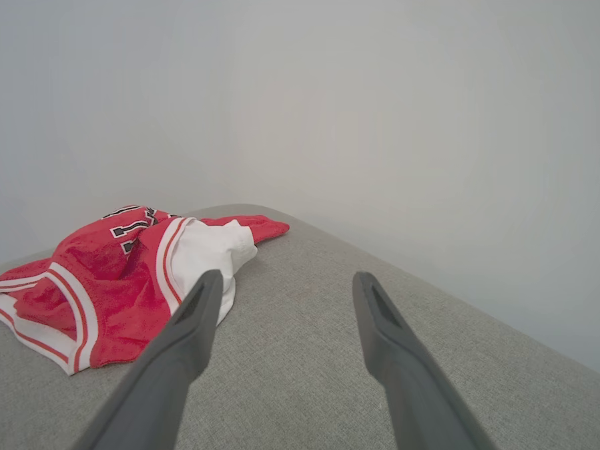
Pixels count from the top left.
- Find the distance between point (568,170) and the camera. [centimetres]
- Close to 37.3 cm.
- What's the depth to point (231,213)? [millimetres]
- Maybe 534 mm.
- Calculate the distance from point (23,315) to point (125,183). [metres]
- My estimate is 0.688 m.
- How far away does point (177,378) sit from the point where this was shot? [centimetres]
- It's roughly 7.5 cm from the lens.
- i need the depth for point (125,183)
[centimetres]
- It's 87.8 cm away.
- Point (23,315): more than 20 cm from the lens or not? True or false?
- True
